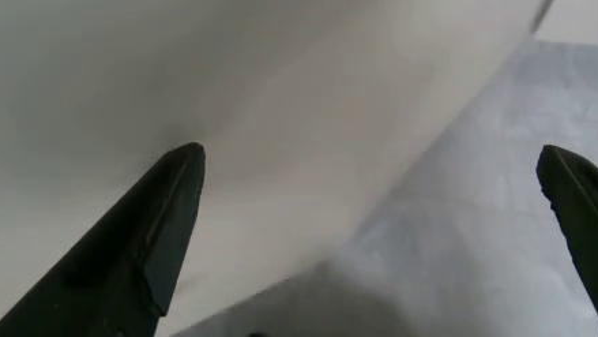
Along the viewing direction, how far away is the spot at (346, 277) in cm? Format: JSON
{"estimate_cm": 70.9}
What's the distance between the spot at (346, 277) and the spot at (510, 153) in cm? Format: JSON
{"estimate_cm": 31.7}
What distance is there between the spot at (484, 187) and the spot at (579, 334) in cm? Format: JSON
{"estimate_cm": 24.4}
